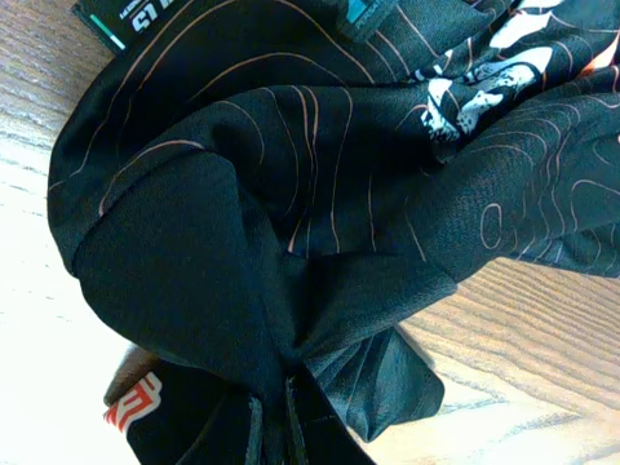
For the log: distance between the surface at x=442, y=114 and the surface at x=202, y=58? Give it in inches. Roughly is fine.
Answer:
4 inches
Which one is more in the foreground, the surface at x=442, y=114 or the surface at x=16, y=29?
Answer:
the surface at x=16, y=29
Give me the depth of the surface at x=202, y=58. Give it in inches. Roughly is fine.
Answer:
5 inches
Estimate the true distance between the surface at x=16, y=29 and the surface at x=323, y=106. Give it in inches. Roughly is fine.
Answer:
4 inches
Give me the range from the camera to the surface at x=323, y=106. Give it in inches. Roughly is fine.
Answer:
6 inches
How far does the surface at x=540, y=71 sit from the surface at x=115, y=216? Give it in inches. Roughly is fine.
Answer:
7 inches
